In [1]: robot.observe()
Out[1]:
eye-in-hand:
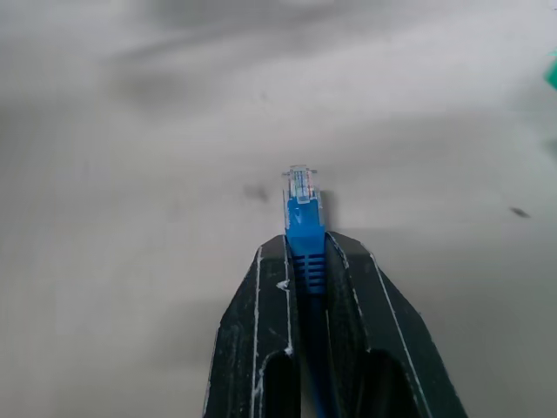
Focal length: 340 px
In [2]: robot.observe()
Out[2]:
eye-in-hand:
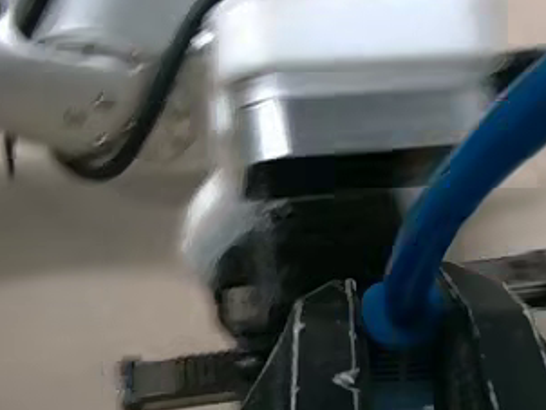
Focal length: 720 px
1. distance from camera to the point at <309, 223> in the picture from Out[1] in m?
0.093
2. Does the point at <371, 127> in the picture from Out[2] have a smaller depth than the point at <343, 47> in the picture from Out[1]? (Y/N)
Y
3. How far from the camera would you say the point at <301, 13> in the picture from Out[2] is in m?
0.116
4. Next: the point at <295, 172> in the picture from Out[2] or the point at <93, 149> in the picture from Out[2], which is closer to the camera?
point at <295, 172> in the picture from Out[2]
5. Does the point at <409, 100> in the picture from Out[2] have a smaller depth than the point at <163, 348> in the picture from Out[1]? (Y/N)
N
